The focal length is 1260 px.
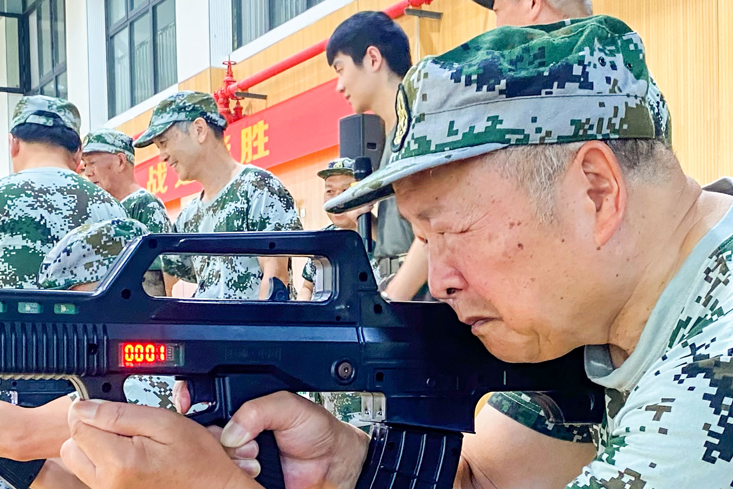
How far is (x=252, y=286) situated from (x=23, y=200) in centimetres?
80

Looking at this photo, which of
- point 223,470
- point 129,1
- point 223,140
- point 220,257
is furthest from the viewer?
point 129,1

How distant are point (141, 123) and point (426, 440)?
11546mm

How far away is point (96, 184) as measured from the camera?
3.29 metres

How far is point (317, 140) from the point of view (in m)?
9.24

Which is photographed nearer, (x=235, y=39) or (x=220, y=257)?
(x=220, y=257)

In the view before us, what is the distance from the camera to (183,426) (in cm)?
121

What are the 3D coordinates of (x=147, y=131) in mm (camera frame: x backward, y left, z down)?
(-3791, 654, -336)

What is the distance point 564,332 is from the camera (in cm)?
114

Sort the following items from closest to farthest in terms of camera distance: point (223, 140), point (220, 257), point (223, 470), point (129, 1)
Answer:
point (223, 470) → point (220, 257) → point (223, 140) → point (129, 1)

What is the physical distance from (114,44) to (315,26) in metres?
4.62

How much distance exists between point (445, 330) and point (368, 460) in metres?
0.17

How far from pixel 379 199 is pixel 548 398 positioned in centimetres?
34

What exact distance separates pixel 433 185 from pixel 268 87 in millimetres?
9437

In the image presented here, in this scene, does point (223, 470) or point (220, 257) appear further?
point (220, 257)

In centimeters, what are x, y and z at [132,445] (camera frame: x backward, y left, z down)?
(-119, 22, 19)

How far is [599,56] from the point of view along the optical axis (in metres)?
1.06

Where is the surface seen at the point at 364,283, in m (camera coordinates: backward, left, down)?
(-1.37, 0.00, 0.04)

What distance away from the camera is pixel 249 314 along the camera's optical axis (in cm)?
131

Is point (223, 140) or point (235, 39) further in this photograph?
point (235, 39)

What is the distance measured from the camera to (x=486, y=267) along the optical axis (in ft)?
3.62

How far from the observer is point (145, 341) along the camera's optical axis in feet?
4.12

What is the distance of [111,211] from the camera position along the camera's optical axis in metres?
3.06
